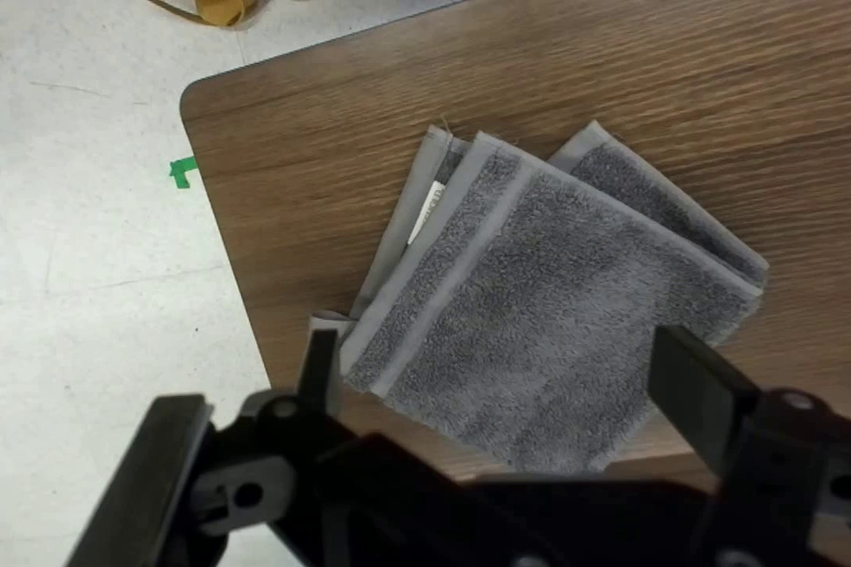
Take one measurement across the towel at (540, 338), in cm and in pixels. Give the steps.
Actual span: about 17.2 cm
Edges: (472, 444), (627, 205)
Span in the image = sqrt((627 - 472)^2 + (444 - 205)^2) = 285 px
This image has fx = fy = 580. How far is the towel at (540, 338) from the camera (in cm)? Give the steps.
Depth = focal length * actual span / span in the image = 580 * 17.2 / 285 = 35.0 cm
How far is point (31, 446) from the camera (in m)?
1.456
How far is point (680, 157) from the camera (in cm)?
31.1
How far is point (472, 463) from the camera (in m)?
0.383
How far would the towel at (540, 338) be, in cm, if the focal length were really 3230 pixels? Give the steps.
Depth = focal length * actual span / span in the image = 3230 * 17.2 / 285 = 194.9 cm
